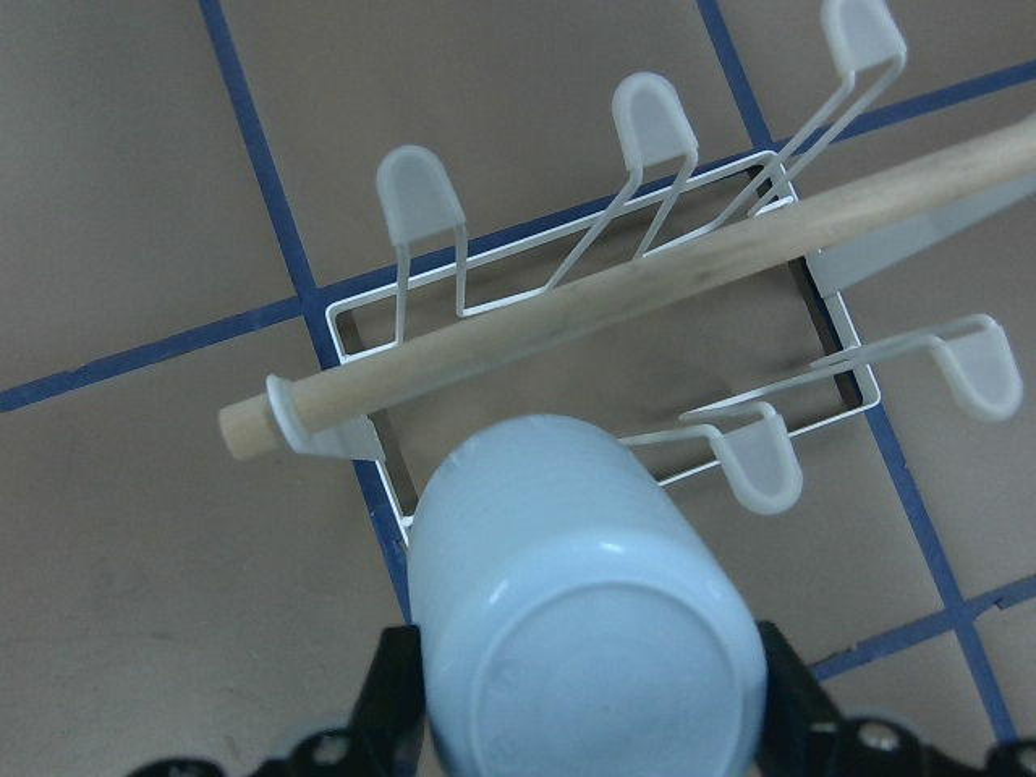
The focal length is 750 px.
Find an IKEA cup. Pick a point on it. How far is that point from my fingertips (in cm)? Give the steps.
Where the fingertips would meet: at (576, 659), depth ~ 16.0 cm
IKEA cup: at (583, 614), depth ~ 12.9 cm
Forward = object depth - fingertip depth = 12.9 - 16.0 = -3.1 cm
Right of the fingertips ~ -0.1 cm
Down from the fingertips ~ -1.9 cm
Total distance = sqrt(forward**2 + right**2 + down**2) = sqrt((-3.1)**2 + (-0.1)**2 + (-1.9)**2) = 3.6 cm
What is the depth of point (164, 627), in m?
0.333
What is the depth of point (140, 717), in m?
0.328
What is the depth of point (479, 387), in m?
0.351
